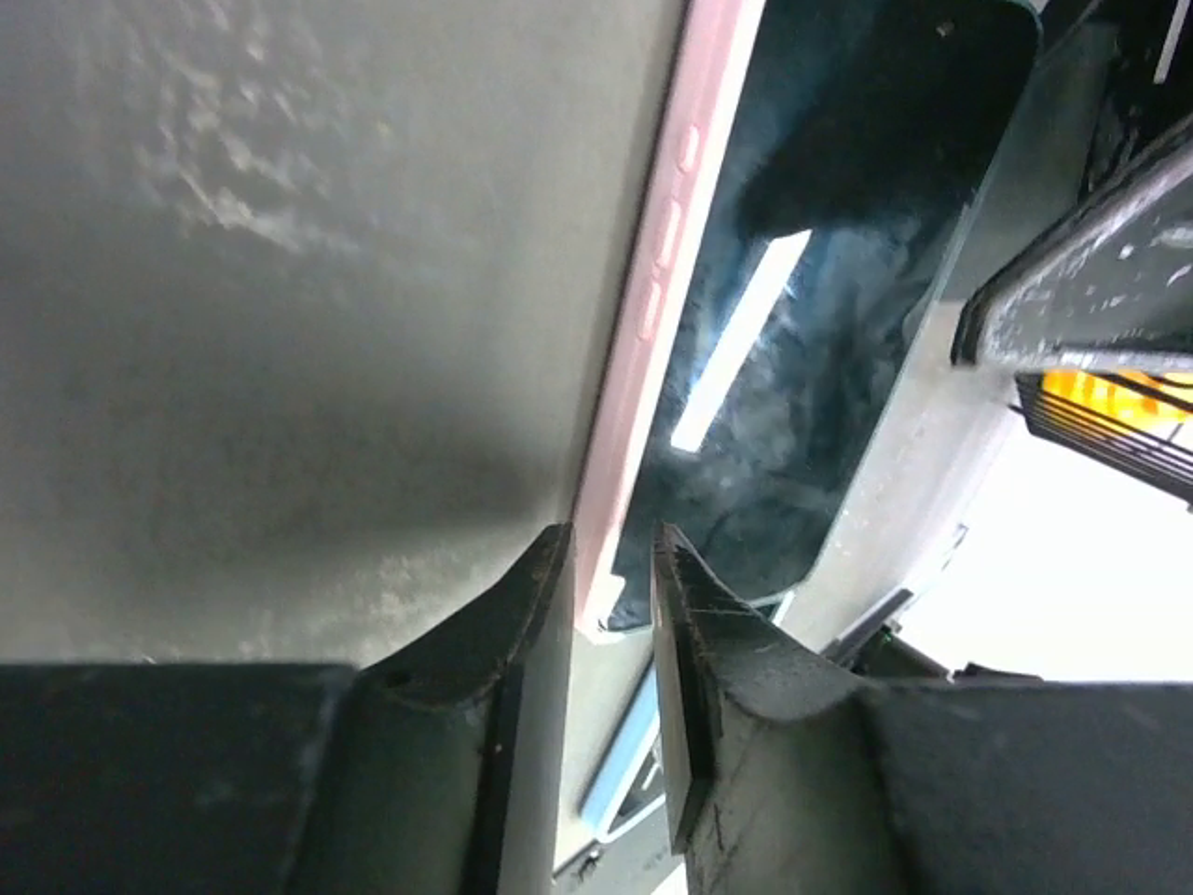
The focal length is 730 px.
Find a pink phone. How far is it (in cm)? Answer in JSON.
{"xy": [722, 27], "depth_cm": 11.1}
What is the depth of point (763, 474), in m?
0.188
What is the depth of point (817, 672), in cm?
7.6
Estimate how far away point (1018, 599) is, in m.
0.790
